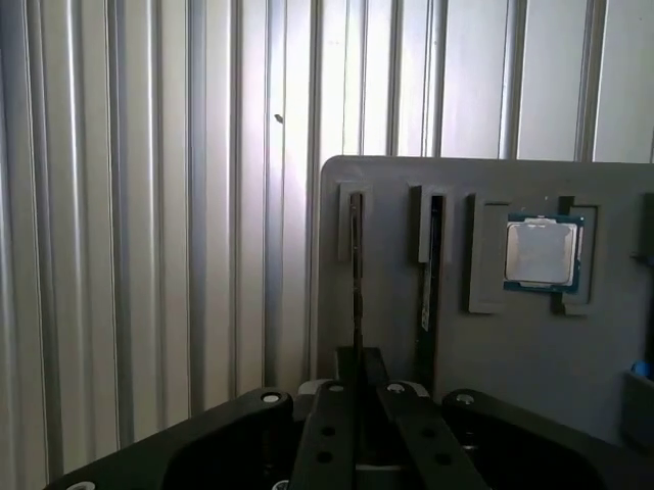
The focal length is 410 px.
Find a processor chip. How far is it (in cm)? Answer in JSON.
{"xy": [544, 244], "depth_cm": 19.2}
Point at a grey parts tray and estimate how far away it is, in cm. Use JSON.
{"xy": [553, 354], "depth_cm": 20.6}
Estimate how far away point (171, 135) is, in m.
0.202
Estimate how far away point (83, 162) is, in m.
0.204
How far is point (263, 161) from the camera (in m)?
0.204
